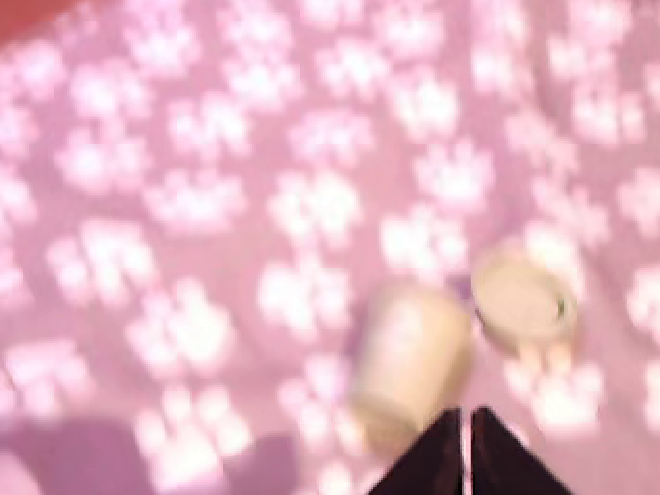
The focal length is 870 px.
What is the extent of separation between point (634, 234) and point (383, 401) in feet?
0.41

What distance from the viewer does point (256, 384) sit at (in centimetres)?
26.9

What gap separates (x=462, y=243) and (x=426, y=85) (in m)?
0.09

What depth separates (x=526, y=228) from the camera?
0.991 feet

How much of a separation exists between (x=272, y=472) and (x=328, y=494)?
0.02 metres

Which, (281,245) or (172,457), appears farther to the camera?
(281,245)

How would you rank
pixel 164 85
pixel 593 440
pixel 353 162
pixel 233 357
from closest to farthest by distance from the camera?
pixel 593 440 < pixel 233 357 < pixel 353 162 < pixel 164 85

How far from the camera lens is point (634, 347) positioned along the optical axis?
0.27 meters

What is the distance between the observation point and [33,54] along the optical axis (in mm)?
393

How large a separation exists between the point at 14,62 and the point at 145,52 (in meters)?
0.05

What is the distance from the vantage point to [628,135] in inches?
13.76

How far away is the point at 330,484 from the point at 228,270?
88 mm

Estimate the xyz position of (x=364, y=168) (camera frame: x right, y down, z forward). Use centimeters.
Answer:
(1.3, -3.1, 33.5)

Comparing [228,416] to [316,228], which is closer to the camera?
[228,416]

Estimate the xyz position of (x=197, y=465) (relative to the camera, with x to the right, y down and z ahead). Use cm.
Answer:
(-3.7, 6.1, 25.0)

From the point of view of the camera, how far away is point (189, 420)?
10.25 inches

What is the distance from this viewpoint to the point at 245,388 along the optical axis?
26.8cm

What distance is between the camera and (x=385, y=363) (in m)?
0.25

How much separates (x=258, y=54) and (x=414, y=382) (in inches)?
7.92

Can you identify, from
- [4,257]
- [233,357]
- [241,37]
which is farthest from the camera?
[241,37]

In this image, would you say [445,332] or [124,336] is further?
[124,336]

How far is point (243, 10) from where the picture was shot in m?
0.42

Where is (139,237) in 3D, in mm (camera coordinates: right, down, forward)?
(-66, -3, 313)
